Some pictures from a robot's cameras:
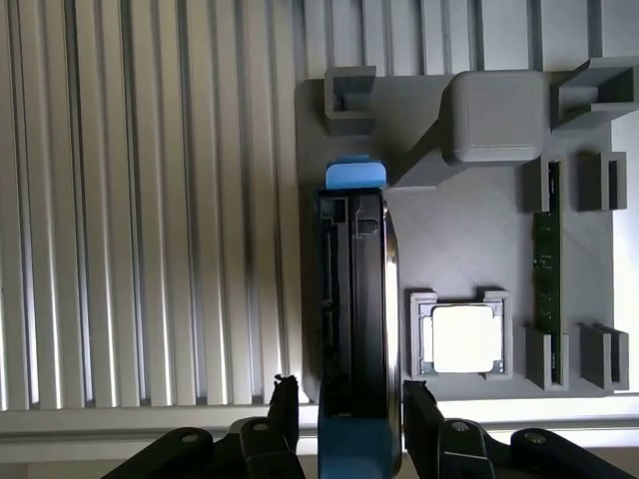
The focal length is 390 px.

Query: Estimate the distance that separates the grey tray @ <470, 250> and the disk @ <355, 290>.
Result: 0.166 m
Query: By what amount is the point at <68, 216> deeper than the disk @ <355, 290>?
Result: 0.160 m
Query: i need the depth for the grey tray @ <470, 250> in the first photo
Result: 0.253 m
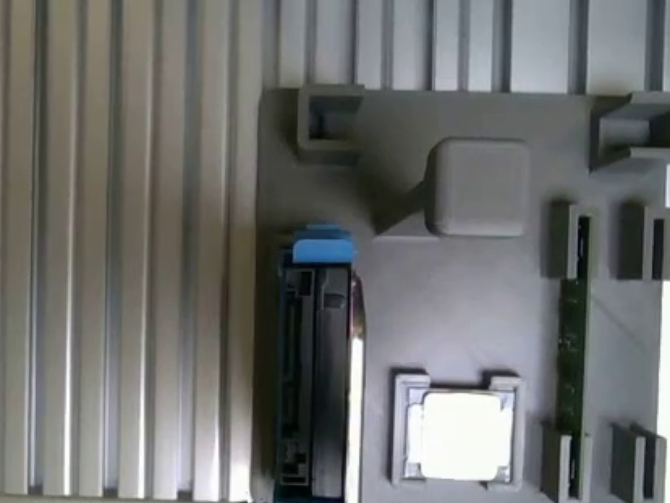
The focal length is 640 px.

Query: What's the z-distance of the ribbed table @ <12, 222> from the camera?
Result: 0.319 m
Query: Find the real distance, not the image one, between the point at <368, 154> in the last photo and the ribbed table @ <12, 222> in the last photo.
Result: 0.186 m
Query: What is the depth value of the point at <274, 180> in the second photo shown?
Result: 0.323 m
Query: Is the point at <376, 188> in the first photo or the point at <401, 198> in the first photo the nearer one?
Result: the point at <376, 188> in the first photo
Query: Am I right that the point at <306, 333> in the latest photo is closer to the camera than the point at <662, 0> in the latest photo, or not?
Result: yes
